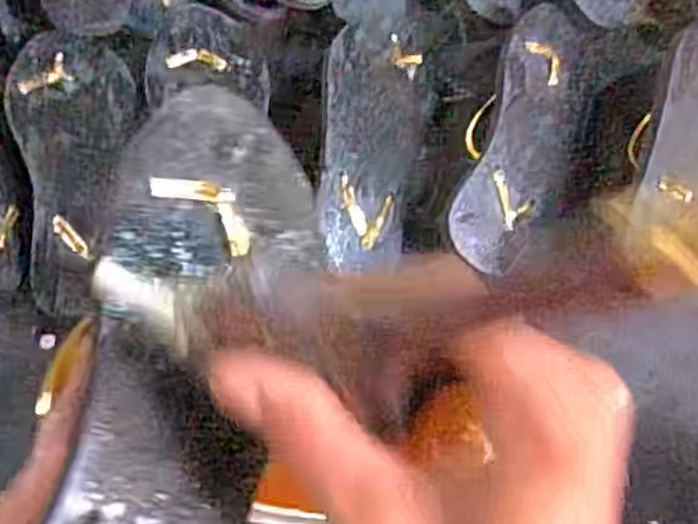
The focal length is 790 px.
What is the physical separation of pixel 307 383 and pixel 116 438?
0.076 metres

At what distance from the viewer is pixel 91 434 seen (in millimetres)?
258

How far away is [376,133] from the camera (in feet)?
2.071

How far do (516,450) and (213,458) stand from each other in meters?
0.121

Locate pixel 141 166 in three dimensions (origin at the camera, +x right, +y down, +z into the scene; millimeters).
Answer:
(-76, -35, 293)

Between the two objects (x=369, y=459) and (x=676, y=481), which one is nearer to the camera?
(x=369, y=459)

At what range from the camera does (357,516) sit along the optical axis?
0.220 meters

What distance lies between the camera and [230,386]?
0.742ft

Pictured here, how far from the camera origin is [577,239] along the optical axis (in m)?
0.586

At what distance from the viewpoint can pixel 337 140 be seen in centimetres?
61.1

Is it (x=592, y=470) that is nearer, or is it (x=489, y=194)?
(x=592, y=470)

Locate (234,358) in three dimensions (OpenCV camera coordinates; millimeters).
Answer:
(-32, 27, 228)

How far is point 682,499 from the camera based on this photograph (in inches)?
21.12

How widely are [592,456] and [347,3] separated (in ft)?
1.821

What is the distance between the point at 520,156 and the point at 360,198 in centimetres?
12.7

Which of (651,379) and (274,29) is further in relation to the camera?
(274,29)

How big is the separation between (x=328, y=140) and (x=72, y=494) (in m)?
0.398

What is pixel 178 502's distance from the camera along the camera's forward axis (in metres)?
0.272

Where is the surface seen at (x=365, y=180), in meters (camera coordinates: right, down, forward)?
(0.013, -0.064, 0.612)

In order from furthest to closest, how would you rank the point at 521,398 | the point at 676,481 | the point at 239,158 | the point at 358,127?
the point at 358,127
the point at 676,481
the point at 239,158
the point at 521,398

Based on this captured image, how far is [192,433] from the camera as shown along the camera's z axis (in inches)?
10.97

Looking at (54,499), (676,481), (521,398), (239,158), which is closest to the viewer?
(521,398)

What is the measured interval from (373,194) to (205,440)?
35.8 centimetres
